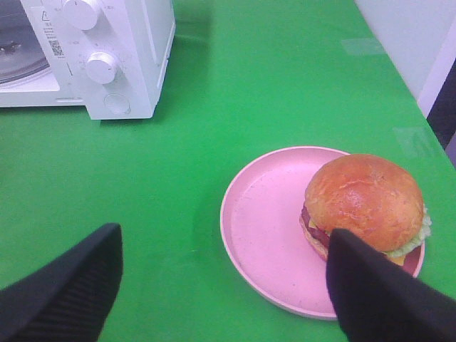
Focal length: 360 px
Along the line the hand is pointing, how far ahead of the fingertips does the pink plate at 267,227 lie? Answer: 9.4 inches
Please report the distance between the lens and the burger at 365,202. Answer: 11.3 inches
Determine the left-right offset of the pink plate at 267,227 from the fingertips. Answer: Right 1.9 inches
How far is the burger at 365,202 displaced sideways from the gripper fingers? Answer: Right 4.5 inches
